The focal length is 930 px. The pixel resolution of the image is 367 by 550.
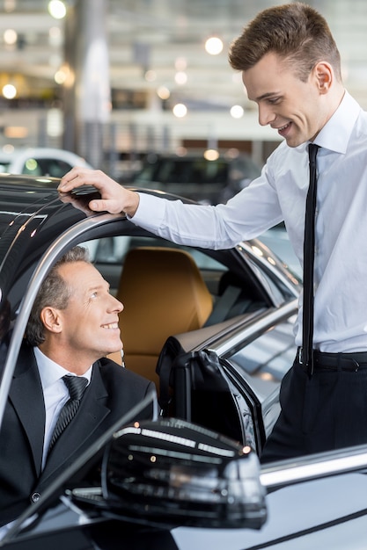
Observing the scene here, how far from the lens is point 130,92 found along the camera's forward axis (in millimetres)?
46625

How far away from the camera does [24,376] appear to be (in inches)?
87.9

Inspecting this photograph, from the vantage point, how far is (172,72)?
37250mm

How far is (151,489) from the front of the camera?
1400 mm

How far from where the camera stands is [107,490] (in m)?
1.45

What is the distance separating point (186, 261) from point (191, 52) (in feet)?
93.7

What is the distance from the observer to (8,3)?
23.0 metres

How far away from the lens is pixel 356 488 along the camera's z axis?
1.77 meters

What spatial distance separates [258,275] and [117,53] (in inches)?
1202

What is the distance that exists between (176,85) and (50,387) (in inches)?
1583

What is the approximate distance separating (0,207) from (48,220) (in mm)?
128

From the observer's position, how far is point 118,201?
91.6 inches

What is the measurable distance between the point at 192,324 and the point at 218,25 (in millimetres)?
22717

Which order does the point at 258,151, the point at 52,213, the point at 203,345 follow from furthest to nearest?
the point at 258,151 → the point at 203,345 → the point at 52,213

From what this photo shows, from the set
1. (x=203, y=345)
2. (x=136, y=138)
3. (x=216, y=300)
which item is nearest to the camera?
(x=203, y=345)

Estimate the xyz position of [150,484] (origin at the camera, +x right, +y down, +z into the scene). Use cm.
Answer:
(-5, 32, 141)

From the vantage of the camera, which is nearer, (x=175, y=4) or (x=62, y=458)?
(x=62, y=458)

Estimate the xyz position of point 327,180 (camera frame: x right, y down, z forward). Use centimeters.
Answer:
(35, -23, 224)

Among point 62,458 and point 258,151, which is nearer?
point 62,458

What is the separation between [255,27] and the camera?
2.18m

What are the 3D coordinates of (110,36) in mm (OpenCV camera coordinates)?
(-2198, -7188, 27906)

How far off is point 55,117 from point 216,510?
1364 inches

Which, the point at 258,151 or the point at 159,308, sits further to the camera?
the point at 258,151
